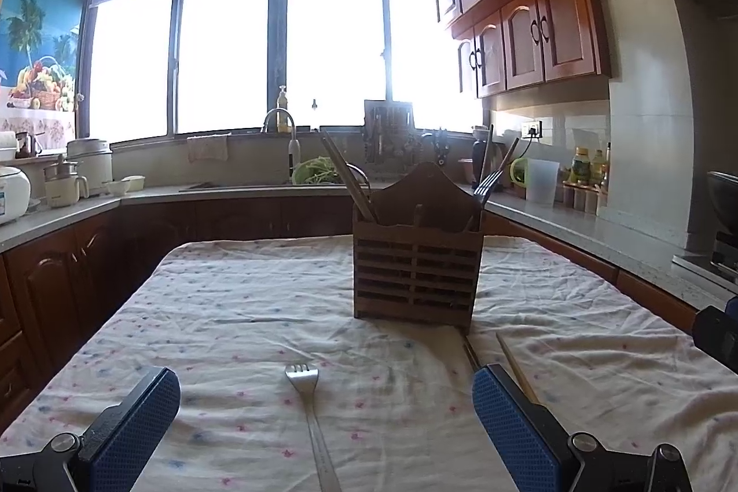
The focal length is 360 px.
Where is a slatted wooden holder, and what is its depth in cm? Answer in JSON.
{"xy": [417, 264], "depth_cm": 38.5}
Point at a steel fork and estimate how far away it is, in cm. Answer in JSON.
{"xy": [320, 447], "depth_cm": 22.8}
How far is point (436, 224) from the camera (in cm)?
41.7
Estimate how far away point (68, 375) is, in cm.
28.0
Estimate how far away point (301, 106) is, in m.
1.956
